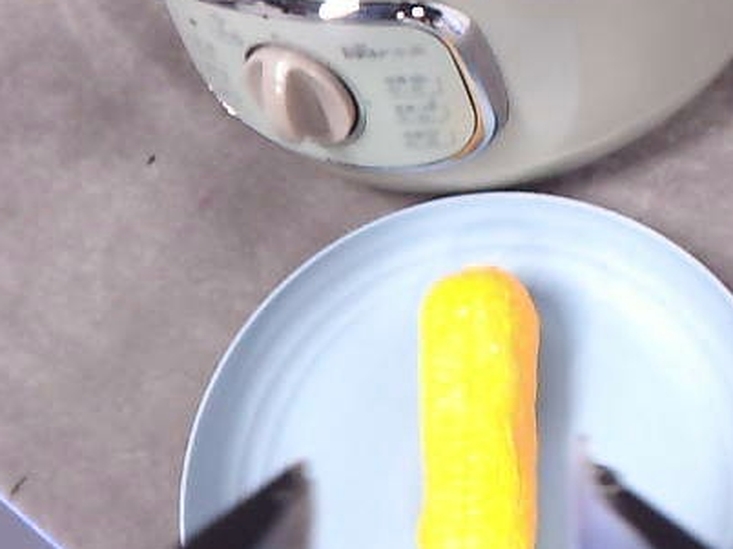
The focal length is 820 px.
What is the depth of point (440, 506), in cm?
25.2
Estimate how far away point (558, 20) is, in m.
0.248
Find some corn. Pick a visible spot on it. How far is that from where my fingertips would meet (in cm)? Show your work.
Where the fingertips would meet: at (446, 481), depth ≈ 13.4 cm
Corn: at (478, 316), depth ≈ 26.2 cm
Ahead = object depth − fingertip depth = 26.2 − 13.4 = 12.8 cm
Right of the fingertips ≈ 1.0 cm
Down from the fingertips ≈ -2.8 cm
Total distance = √(ahead² + right² + down²) = √(12.8² + 1.0² + (-2.8)²) = 13.1 cm
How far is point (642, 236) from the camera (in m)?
0.287
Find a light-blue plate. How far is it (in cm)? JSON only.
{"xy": [657, 371], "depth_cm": 28.3}
